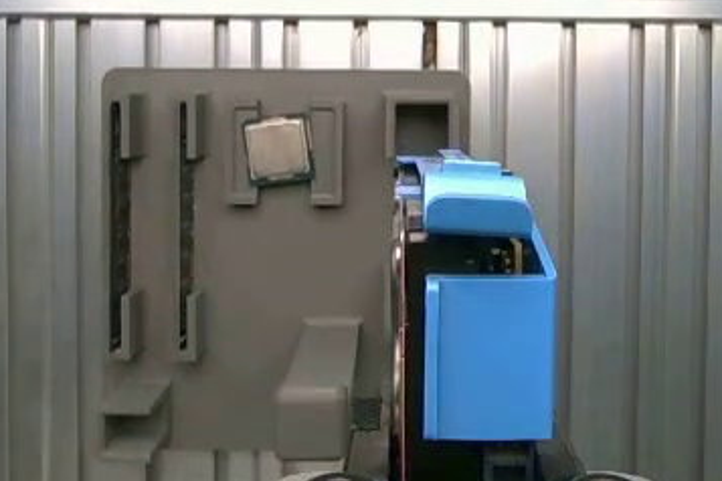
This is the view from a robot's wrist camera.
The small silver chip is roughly 34 mm across.
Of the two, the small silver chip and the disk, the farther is the small silver chip.
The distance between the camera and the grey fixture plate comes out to 454 mm.
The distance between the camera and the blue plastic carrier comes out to 114 mm.
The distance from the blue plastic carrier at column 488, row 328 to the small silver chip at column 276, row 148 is 338 mm.
